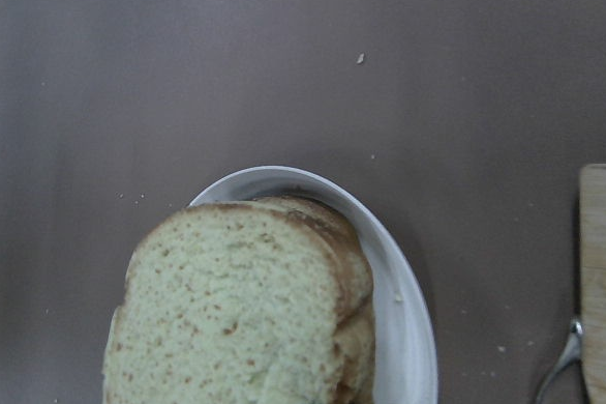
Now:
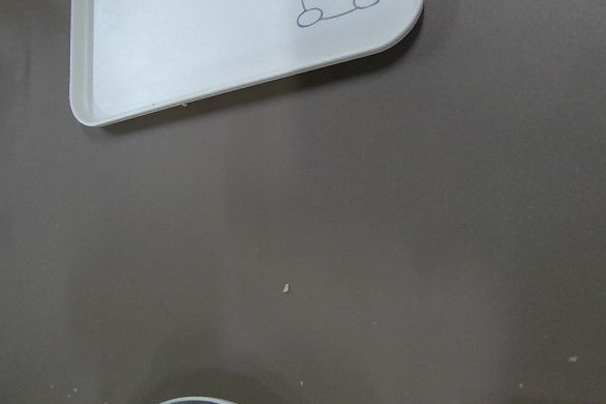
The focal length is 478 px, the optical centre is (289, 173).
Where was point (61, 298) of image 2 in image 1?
[133, 112]
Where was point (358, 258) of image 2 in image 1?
[446, 9]
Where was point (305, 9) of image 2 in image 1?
out of view
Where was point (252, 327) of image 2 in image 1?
[321, 107]
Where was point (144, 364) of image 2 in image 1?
[208, 161]
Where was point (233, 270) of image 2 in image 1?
[303, 52]
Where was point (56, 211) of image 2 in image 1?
[130, 30]
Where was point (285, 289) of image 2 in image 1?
[360, 60]
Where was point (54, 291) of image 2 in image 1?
[126, 107]
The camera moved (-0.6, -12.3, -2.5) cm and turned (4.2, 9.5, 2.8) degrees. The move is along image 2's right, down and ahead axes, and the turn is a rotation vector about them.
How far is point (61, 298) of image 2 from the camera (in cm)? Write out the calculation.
Match in image 1: (133, 112)
Lens distortion: small
Corrected for the turn = (133, 112) rotated by (-4.2, -9.5, -2.8) degrees = (39, 154)
Parallax in y = 154 - 298 = -144 px
Pixels from centre = 154 - 173 = -19 px
Depth = (focal length * move down - pixels from centre * move ahead) / parallax = (478 * (-12.3) - (-19) * (-2.5)) / (-144) = (-5879.4 - 47.5) / (-144) = -5926.9 / (-144) = 41.2 cm
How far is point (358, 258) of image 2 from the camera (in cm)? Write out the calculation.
Match in image 1: (446, 9)
Lens distortion: small
Corrected for the turn = (446, 9) rotated by (-4.2, -9.5, -2.8) degrees = (353, 47)
Parallax in y = 47 - 258 = -211 px
Pixels from centre = 47 - 173 = -126 px
Depth = (focal length * move down - pixels from centre * move ahead) / parallax = (478 * (-12.3) - (-126) * (-2.5)) / (-211) = (-5879.4 - 315) / (-211) = -6194.4 / (-211) = 29.4 cm
